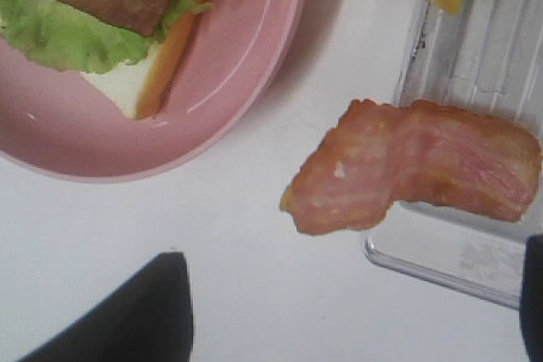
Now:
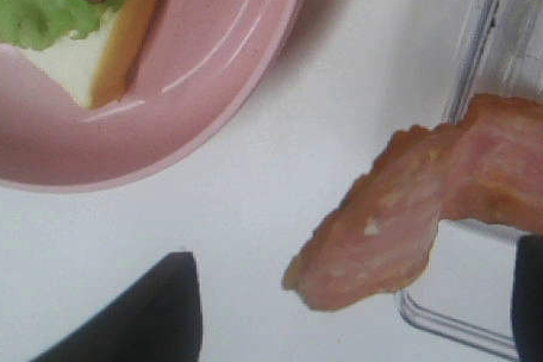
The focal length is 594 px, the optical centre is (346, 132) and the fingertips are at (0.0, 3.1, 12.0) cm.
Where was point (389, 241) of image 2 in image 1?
[353, 186]
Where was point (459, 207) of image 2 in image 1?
[412, 190]
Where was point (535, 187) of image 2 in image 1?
[468, 175]
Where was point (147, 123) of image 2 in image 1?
[175, 133]
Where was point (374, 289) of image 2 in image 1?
[344, 225]
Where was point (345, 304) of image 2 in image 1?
[324, 231]
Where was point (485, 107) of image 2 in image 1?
[425, 110]
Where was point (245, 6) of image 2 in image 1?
[252, 44]
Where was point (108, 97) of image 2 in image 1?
[148, 111]
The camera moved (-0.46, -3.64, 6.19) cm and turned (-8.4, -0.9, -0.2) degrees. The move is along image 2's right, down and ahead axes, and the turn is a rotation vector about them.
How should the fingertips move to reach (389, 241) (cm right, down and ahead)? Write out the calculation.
Same point in image 1: (353, 186)
Lens distortion: small
With the camera's turn undone = (353, 186) rotated by (8.4, 0.9, 0.2) degrees = (362, 99)
Parallax in y = 99 - 241 = -142 px
Pixels from centre = 99 - 132 = -33 px
Depth = (focal length * move down - pixels from centre * move ahead) / parallax = (594 * (-3.64) - (-33) * 6.19) / (-142) = (-2162.16 - (-204.27)) / (-142) = -1957.89 / (-142) = 13.8 cm
Right of the camera = (x - centre x) * depth / focal length = (389 - 346) * 13.8 / 594 = 1.0 cm
Down from the camera = (y - centre y) * depth / focal length = (241 - 132) * 13.8 / 594 = 2.5 cm
Offset = (right, down, depth) - fingertips = (1.0, 2.5, 13.8) - (0.0, 3.1, 12.0) = (1.0, -0.6, 1.8) cm
Is that point where the fingertips would close? no
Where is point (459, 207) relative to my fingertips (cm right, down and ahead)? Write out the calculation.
Same point in image 1: (412, 190)
Lens distortion: small
With the camera's turn undone = (412, 190) rotated by (8.4, 0.9, 0.2) degrees = (421, 103)
Parallax in y = 103 - 207 = -104 px
Pixels from centre = 103 - 132 = -29 px
Depth = (focal length * move down - pixels from centre * move ahead) / parallax = (594 * (-3.64) - (-29) * 6.19) / (-104) = (-2162.16 - (-179.51)) / (-104) = -1982.65 / (-104) = 19.1 cm
Right of the camera = (x - centre x) * depth / focal length = (459 - 346) * 19.1 / 594 = 3.6 cm
Down from the camera = (y - centre y) * depth / focal length = (207 - 132) * 19.1 / 594 = 2.4 cm
Offset = (right, down, depth) - fingertips = (3.6, 2.4, 19.1) - (0.0, 3.1, 12.0) = (3.6, -0.7, 7.1) cm
Is that point where the fingertips would close? no
